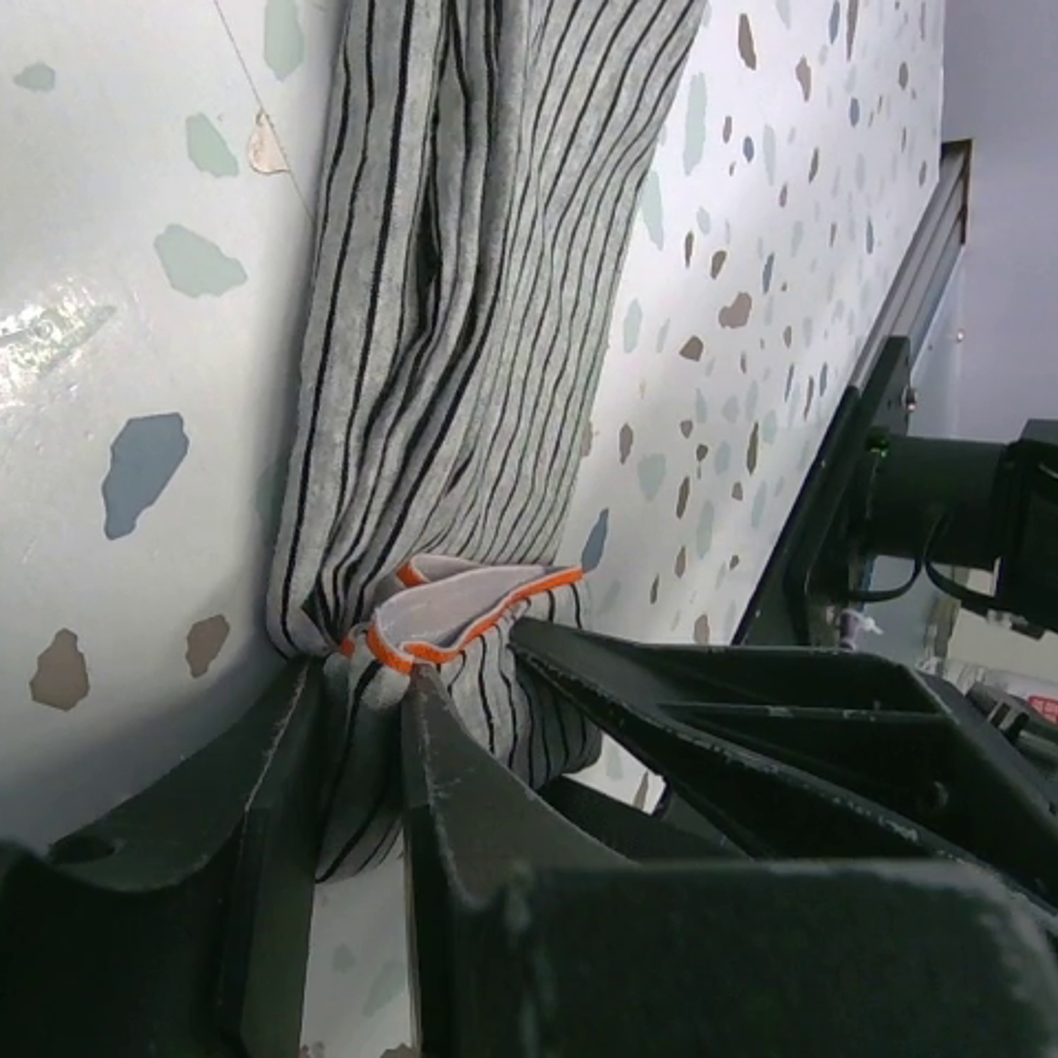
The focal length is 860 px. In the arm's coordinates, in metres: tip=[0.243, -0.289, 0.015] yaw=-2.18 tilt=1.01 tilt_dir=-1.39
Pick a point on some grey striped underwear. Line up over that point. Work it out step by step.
Grey striped underwear: at (494, 122)
Going straight down, the gripper lands at: (317, 663)
Gap right in the image ≈ 0.022 m
Gap up in the image ≈ 0.093 m
Image right, in the arm's axes = (cos(yaw), sin(yaw)) = (cos(-2.18), sin(-2.18)) = (-0.572, -0.820)
Image up, in the arm's axes = (-sin(yaw), cos(yaw)) = (0.820, -0.572)
Move = gap right × image right + gap up × image up = 0.022 × (-0.572, -0.820) + 0.093 × (0.820, -0.572) = (0.064, -0.071) m
New position = tip + move = (0.243, -0.289) + (0.064, -0.071) = (0.307, -0.360) m
Distance to move = √(0.064² + (-0.071)²) = 0.096 m
Lined up to begin with (within 0.02 m)? 0.096 ≥ 0.02, so no
